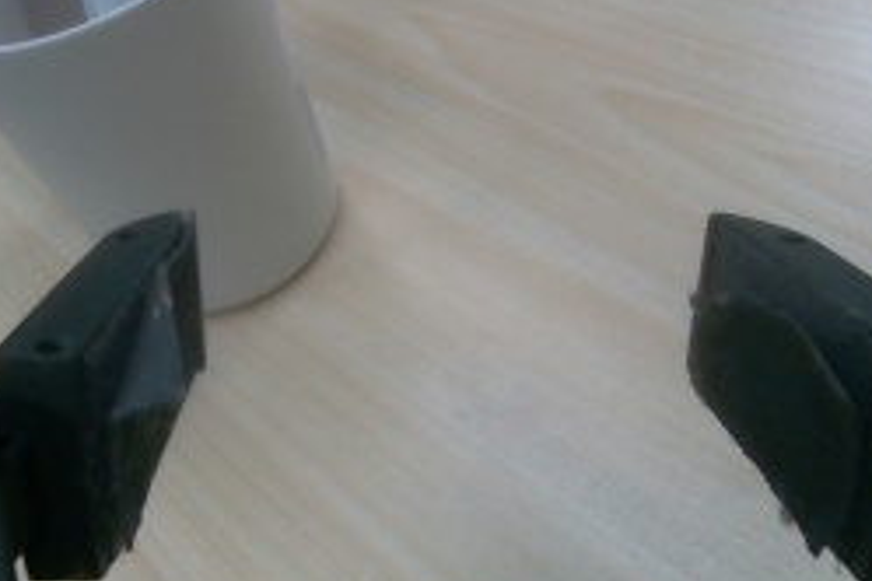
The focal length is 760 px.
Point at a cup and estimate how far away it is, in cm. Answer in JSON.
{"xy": [145, 103], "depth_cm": 16.1}
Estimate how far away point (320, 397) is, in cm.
19.2
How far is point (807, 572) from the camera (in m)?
0.143
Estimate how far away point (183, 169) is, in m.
0.178
